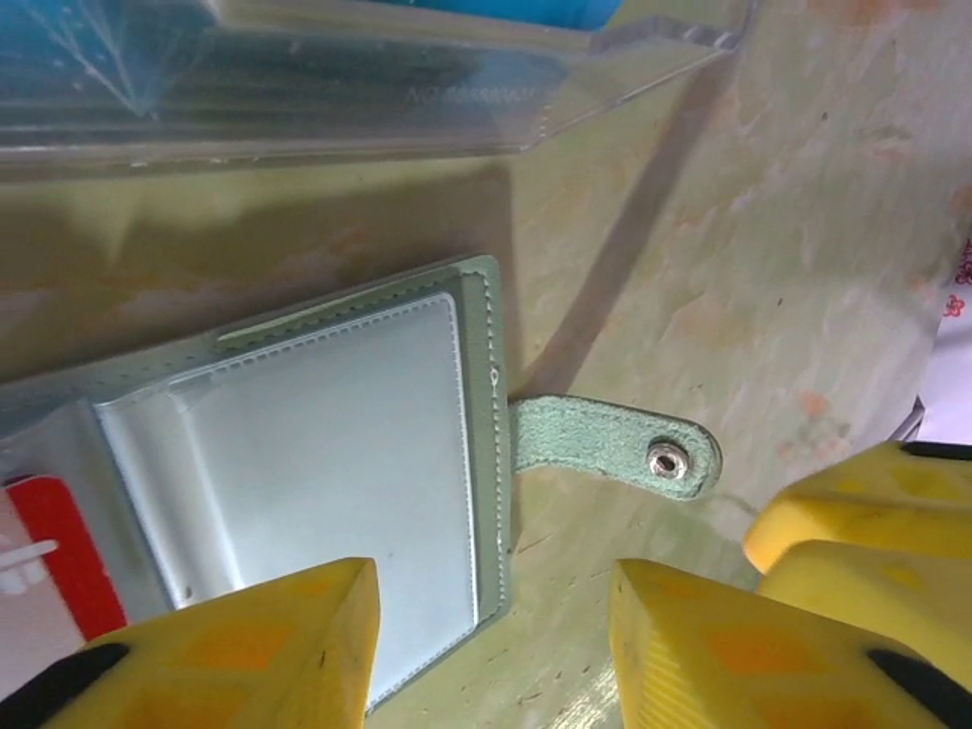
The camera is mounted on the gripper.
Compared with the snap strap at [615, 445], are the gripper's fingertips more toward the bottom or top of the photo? The gripper's fingertips are closer to the bottom edge than the snap strap at [615, 445].
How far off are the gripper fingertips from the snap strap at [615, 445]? The fingertips are 0.054 m from the snap strap at [615, 445].
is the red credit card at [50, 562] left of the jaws yes
